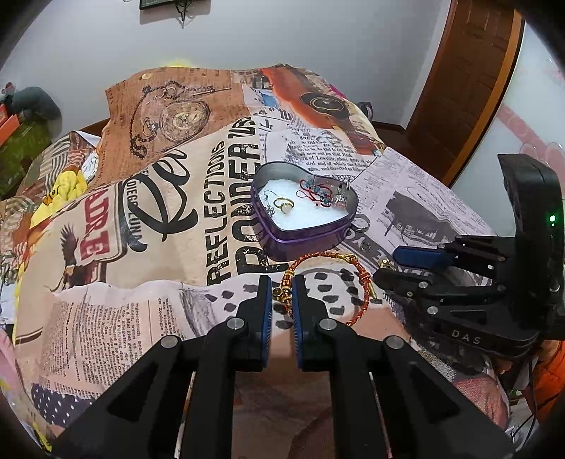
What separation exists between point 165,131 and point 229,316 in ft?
1.53

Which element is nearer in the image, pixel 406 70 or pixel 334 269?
pixel 334 269

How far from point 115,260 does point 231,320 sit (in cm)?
16.1

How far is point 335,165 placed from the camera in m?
0.28

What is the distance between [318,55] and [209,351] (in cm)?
166.1

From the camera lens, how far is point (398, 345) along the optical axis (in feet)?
0.20

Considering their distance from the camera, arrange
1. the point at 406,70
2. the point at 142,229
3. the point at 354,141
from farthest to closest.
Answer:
the point at 406,70, the point at 354,141, the point at 142,229

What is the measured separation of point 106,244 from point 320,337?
221 mm

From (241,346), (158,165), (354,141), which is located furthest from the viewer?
(354,141)

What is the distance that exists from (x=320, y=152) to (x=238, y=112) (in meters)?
0.24

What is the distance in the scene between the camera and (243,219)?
200 mm

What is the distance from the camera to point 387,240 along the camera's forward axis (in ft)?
0.67

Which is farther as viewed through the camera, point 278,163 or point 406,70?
point 406,70

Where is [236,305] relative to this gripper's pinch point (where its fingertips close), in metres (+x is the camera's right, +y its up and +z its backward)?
(-0.032, -0.019, -0.008)

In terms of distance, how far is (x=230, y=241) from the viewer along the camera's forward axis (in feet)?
0.59

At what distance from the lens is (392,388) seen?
0.05m

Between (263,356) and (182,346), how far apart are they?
3.1cm

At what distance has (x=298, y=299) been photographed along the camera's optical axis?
3.84 inches

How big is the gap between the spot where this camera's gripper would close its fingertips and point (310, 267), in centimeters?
4.6

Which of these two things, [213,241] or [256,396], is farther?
[213,241]

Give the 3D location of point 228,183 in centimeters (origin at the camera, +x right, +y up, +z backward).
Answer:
(-6.2, 4.9, -23.7)

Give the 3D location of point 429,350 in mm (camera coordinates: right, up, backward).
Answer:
(102, -85, -107)

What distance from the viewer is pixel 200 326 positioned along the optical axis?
0.12m

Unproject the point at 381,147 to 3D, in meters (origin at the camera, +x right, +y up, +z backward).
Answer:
(0.180, 0.146, -0.349)

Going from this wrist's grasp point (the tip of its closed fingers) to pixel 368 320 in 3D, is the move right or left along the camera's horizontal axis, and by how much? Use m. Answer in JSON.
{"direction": "right", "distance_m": 0.059}

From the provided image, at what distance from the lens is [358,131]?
0.55m

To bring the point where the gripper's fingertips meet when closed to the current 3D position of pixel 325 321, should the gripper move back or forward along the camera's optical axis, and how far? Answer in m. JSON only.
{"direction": "back", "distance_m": 0.051}
